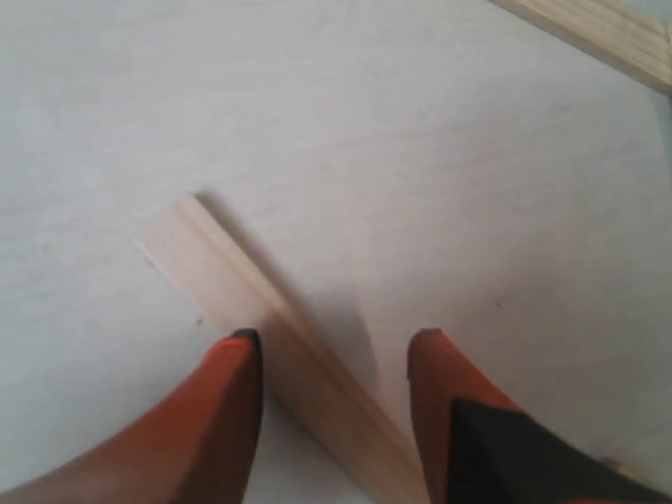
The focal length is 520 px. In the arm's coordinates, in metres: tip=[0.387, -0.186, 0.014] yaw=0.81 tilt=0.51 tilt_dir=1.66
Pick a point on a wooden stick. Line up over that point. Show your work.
Wooden stick: pixel (185, 244)
Spot straight below the gripper: (320, 352)
Gap right in the image ≈ -0.033 m
Gap up in the image ≈ 0.028 m
Image right, in the arm's axes = (cos(yaw), sin(yaw)) = (cos(0.81), sin(0.81)) = (0.689, 0.724)
Image up, in the arm's axes = (-sin(yaw), cos(yaw)) = (-0.724, 0.689)
Move = gap right × image right + gap up × image up = -0.033 × (0.689, 0.724) + 0.028 × (-0.724, 0.689) = (-0.043, -0.005) m
Target = tip + move = (0.387, -0.186) + (-0.043, -0.005) = (0.344, -0.191) m
Distance to move = √((-0.043)² + (-0.005)²) = 0.043 m
Already lined up (within 0.02 m)? 0.043 ≥ 0.02, so no
